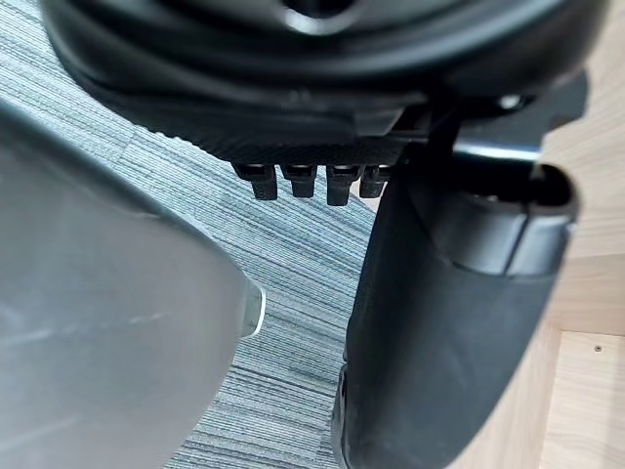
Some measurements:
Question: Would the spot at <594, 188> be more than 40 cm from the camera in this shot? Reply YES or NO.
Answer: NO

